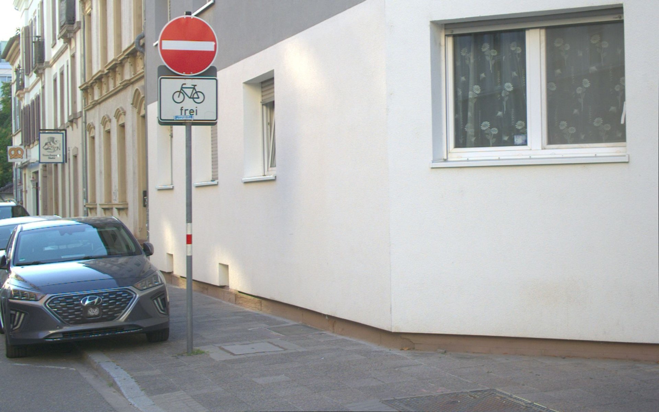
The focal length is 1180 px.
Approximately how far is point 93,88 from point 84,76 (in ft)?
10.4

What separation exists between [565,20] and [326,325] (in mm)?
4768

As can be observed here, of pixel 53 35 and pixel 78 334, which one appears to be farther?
pixel 53 35

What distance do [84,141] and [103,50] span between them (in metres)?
4.73

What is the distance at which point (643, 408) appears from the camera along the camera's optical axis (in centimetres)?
862

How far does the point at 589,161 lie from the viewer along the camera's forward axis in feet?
34.6

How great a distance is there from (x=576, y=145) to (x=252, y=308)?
7.21 m

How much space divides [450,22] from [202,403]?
4.08 meters

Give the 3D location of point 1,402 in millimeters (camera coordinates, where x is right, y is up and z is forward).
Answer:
(-2746, -1680, 9920)

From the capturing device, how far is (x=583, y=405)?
871 cm

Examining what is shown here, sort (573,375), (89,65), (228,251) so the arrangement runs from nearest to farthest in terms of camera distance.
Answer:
1. (573,375)
2. (228,251)
3. (89,65)

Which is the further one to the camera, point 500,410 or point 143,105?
point 143,105

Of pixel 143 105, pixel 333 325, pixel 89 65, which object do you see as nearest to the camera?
pixel 333 325

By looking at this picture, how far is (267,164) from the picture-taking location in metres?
16.2

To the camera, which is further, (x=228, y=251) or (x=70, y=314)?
(x=228, y=251)

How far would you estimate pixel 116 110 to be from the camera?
29904mm

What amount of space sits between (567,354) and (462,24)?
3093 millimetres

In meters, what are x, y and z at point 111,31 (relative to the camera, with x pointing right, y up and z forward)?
(-5.59, 4.39, 30.50)

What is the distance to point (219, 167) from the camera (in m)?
19.2

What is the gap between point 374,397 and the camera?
9300 mm

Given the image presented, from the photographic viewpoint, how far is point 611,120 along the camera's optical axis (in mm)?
10473

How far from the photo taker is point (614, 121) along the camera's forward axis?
10.5 meters

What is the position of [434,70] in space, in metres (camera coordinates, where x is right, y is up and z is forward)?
(0.99, 1.20, 10.84)
